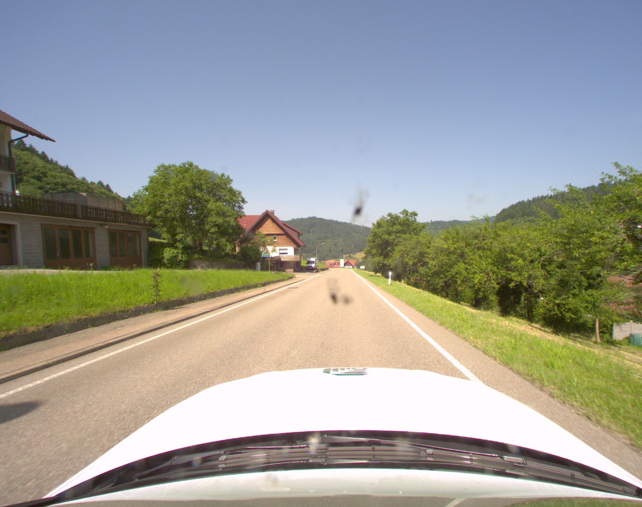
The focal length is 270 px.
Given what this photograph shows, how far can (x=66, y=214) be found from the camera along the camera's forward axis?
21.3m

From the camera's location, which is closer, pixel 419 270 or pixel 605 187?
pixel 605 187

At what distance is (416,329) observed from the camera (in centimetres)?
618

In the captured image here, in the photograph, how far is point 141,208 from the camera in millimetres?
29403

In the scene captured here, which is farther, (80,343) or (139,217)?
(139,217)

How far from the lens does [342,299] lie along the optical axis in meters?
12.1

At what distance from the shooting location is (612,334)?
73.1 feet

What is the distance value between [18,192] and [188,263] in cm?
1377

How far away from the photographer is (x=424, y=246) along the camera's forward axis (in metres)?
23.0

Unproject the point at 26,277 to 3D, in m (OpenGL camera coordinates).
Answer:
(-7.55, -0.63, -7.64)

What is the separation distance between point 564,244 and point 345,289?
12017mm

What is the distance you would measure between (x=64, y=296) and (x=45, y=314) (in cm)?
134

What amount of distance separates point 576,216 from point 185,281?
14.2 m

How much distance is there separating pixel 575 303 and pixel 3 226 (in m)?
33.6

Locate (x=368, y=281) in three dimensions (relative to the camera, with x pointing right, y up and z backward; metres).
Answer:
(4.42, -2.53, -24.39)

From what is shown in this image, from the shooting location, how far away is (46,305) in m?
6.86

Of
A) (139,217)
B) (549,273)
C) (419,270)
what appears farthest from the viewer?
(139,217)

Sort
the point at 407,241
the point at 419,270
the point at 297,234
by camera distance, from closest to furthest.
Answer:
the point at 419,270 < the point at 407,241 < the point at 297,234

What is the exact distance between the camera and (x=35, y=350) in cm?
529

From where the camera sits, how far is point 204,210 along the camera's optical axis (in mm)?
29754

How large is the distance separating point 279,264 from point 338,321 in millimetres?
47270

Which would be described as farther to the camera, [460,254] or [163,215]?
[163,215]

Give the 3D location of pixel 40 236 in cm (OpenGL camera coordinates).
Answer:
(-1897, 113, -2024)
